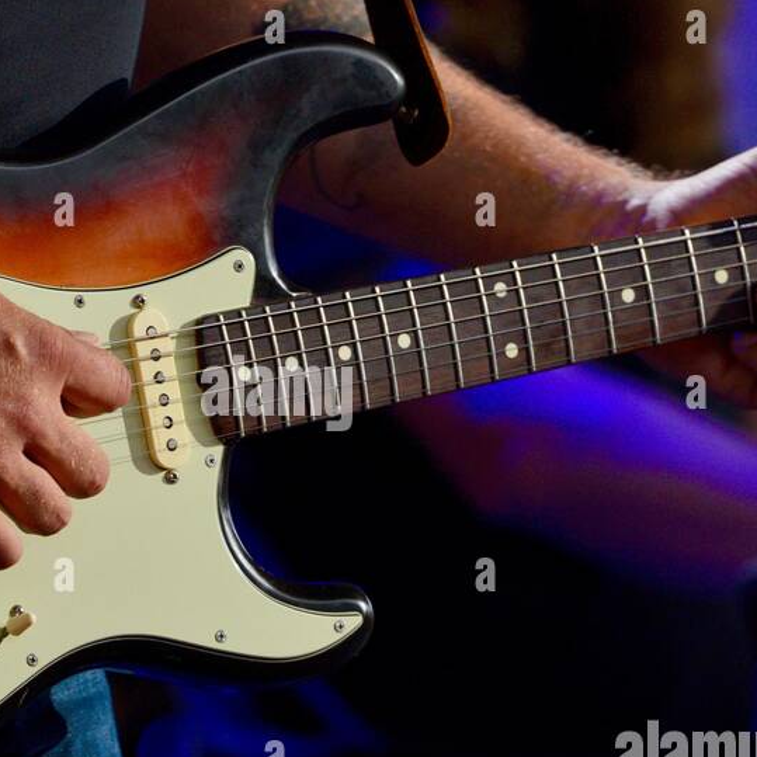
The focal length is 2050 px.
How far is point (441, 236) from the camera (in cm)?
115.1
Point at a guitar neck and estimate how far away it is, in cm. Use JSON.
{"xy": [625, 291], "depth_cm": 103.5}
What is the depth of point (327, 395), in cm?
98.7
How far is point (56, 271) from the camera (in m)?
0.937
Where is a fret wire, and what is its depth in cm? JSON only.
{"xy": [247, 368], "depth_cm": 97.1}
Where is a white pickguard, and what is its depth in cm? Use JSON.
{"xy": [76, 566], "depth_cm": 93.3}
